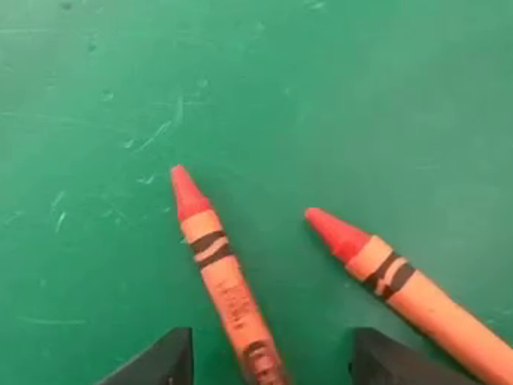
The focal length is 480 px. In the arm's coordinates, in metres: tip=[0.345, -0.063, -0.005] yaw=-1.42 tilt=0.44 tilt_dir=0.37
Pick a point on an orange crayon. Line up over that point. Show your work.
Orange crayon: at (249, 336)
Spot straight below the gripper: (274, 349)
Offset right in the image ~ -0.006 m
Offset up in the image ~ 0.003 m
Image right, in the arm's axes = (cos(yaw), sin(yaw)) = (cos(-1.42), sin(-1.42)) = (0.150, -0.989)
Image up, in the arm's axes = (-sin(yaw), cos(yaw)) = (0.989, 0.150)
Move = offset right * image right + offset up * image up = -0.006 * (0.150, -0.989) + 0.003 * (0.989, 0.150) = (0.002, 0.006) m
Goal = tip + move = (0.345, -0.063) + (0.002, 0.006) = (0.347, -0.057) m
Distance to move = sqrt(0.002**2 + 0.006**2) = 0.006 m
Lined up before moving (within 0.02 m)? 0.006 < 0.02, so yes
